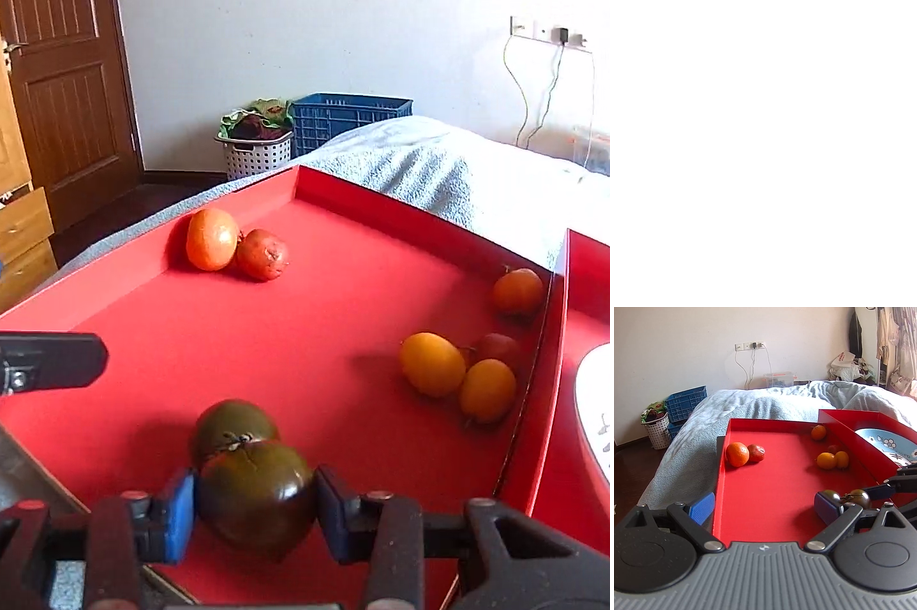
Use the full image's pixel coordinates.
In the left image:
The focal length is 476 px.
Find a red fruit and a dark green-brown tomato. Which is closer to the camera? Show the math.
Red fruit: pixel (263, 254), depth ≈ 30.4 cm
Dark green-brown tomato: pixel (257, 500), depth ≈ 12.3 cm
Comparison: 12.3 < 30.4
Closer: dark green-brown tomato
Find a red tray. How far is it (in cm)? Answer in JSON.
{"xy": [130, 342], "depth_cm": 26.6}
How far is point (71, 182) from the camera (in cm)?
216.5
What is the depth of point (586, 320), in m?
0.31
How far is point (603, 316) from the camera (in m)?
0.31
